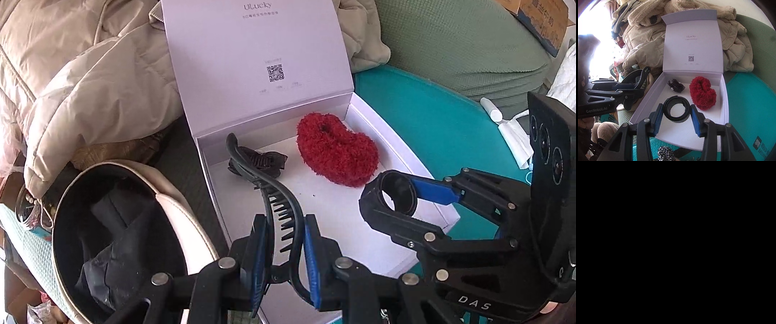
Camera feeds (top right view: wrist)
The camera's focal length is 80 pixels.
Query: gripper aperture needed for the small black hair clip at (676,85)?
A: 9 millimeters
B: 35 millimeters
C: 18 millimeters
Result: B: 35 millimeters
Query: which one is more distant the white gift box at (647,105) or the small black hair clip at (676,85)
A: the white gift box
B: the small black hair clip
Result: B: the small black hair clip
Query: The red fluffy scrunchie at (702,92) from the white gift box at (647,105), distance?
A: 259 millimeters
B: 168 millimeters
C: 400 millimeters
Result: B: 168 millimeters
